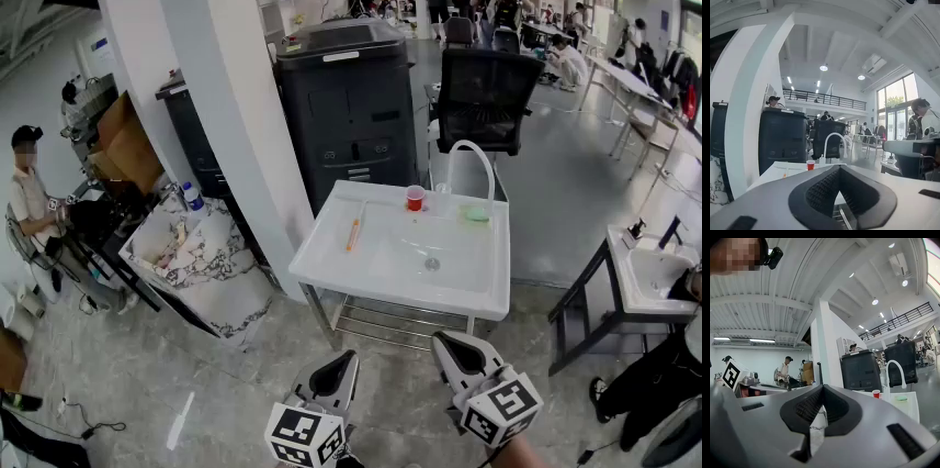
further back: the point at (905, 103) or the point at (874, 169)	point at (905, 103)
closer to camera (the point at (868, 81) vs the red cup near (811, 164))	red cup near (811, 164)
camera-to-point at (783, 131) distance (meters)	0.94
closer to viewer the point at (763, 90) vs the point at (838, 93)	point at (763, 90)
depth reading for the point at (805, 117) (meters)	1.10
